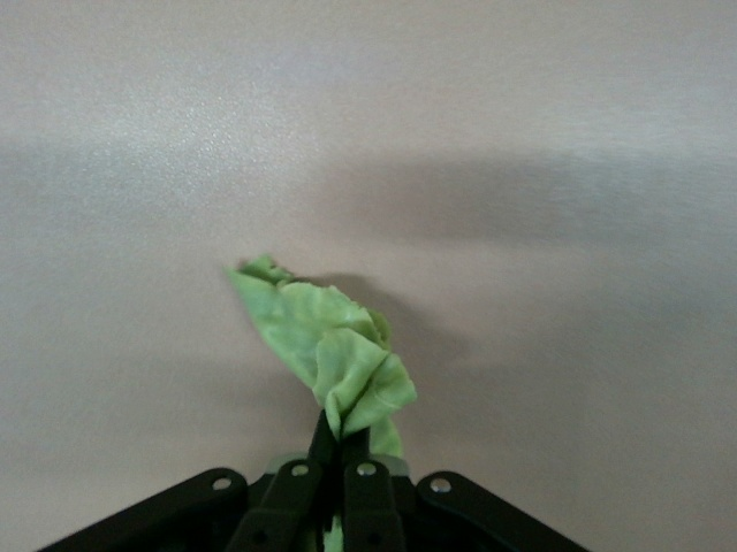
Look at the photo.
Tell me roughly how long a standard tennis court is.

A standard tennis court is about 23.8 metres (78 feet) long.

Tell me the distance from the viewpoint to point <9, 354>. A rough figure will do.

186mm

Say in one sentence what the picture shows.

A black gripper is holding a crumpled, light green, leaf-like piece against a plain pale surface.

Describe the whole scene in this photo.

A black gripper with two jaws reaches in from the bottom and pinches a crumpled, pale green piece of something thin that looks like a leaf or cloth. Behind it is a plain, pale greyish-beige surface with soft shadows and some shiny patches. Nothing else is in view.

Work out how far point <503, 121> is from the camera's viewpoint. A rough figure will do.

162mm

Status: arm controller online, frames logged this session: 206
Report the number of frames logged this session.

206 frames

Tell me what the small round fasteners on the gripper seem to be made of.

Shiny metal

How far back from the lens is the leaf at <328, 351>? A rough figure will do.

144mm

